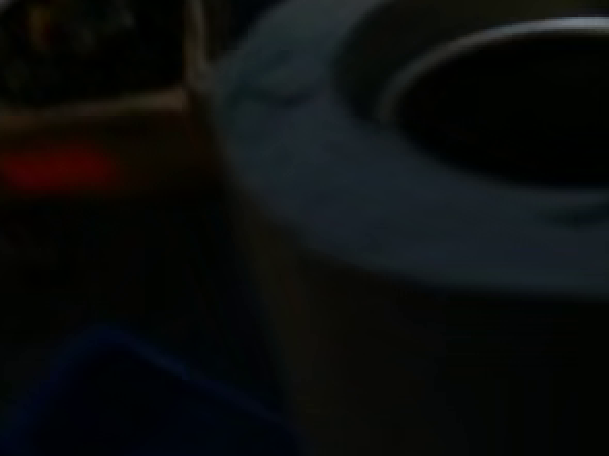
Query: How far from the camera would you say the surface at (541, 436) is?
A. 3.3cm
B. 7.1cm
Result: B.
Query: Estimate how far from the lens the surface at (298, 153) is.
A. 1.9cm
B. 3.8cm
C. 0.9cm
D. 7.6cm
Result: D.
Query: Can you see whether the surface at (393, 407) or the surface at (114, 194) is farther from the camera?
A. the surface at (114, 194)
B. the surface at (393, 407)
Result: A.
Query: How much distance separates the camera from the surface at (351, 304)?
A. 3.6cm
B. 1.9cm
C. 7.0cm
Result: C.
